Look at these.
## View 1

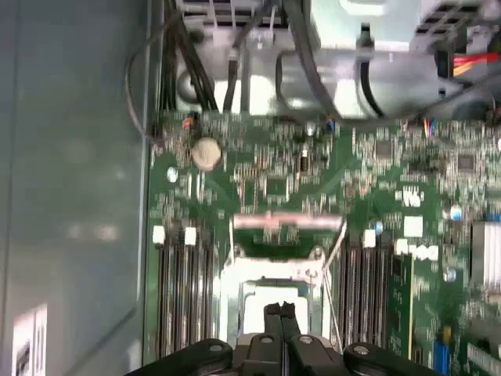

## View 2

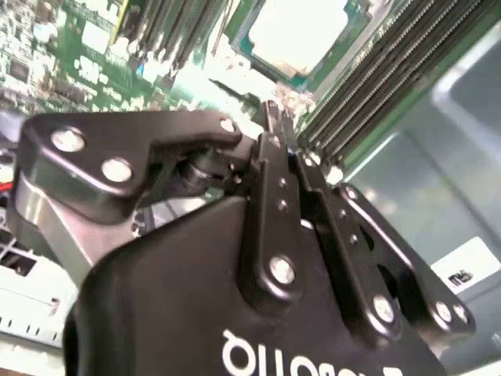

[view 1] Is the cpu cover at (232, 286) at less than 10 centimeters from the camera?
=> No
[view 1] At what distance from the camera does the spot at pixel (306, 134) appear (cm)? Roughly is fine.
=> From the lens, the spot at pixel (306, 134) is about 22 centimeters away.
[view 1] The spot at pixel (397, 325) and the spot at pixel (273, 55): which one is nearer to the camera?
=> Between the spot at pixel (397, 325) and the spot at pixel (273, 55), the lens is nearest to the spot at pixel (397, 325).
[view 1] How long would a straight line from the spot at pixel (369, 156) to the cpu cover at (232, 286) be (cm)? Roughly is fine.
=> The direct distance between the spot at pixel (369, 156) and the cpu cover at (232, 286) works out to 13 centimeters.
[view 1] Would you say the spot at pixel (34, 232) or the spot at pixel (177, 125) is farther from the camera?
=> Of the pair the spot at pixel (34, 232) and the spot at pixel (177, 125), the one farther out is the spot at pixel (177, 125).
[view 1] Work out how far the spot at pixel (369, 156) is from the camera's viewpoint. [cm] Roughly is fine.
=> The spot at pixel (369, 156) lies at roughly 22 centimeters from the camera.
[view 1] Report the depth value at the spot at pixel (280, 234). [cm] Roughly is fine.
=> Relative to the camera, the spot at pixel (280, 234) sits at a depth of 21 centimeters.
